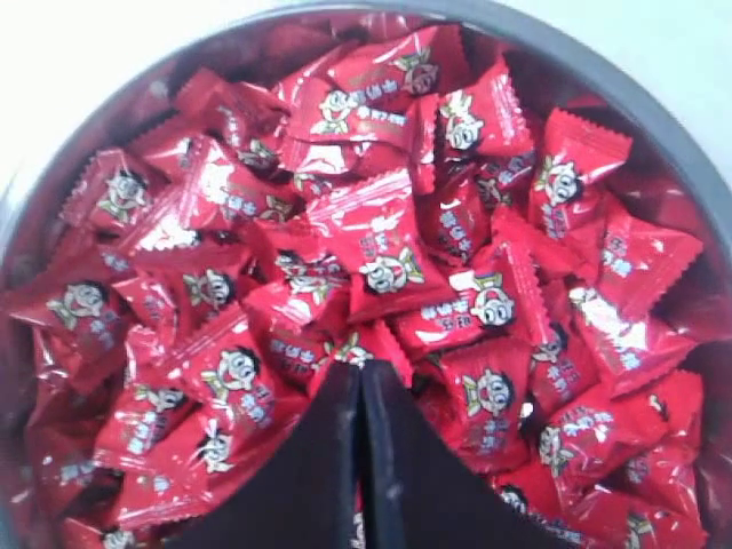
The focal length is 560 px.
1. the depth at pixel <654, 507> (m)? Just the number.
0.160
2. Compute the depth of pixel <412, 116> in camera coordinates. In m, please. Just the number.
0.163
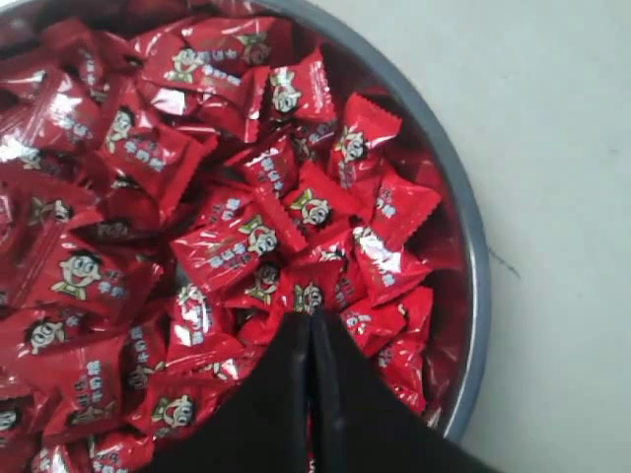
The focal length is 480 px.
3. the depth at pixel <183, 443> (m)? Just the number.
0.065
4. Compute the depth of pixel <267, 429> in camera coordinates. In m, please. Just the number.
0.069
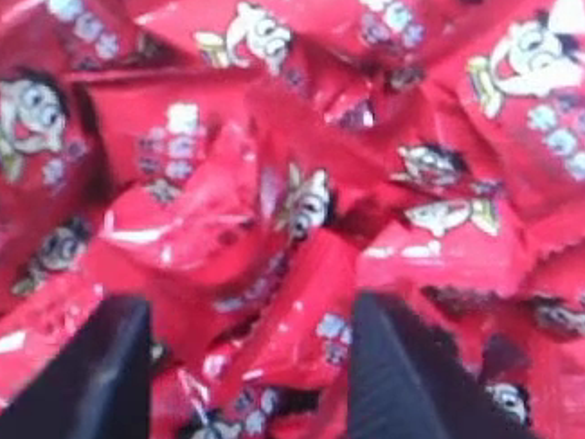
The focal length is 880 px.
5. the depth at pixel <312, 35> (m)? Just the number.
0.139
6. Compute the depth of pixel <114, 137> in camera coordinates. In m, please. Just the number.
0.136
